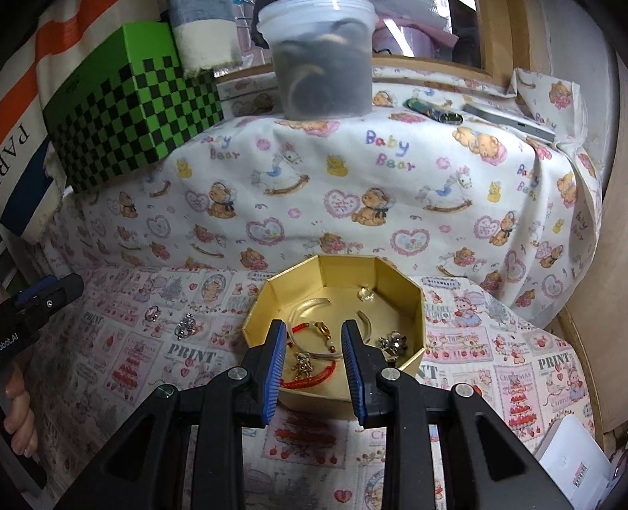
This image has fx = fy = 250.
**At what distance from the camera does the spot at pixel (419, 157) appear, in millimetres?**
151 millimetres

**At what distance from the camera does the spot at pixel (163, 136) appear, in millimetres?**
161 millimetres

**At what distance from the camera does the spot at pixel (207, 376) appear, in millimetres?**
164 millimetres

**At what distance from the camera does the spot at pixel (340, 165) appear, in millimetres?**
171 millimetres

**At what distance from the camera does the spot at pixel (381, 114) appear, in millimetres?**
170 millimetres

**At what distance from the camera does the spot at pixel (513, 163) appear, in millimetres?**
136 millimetres

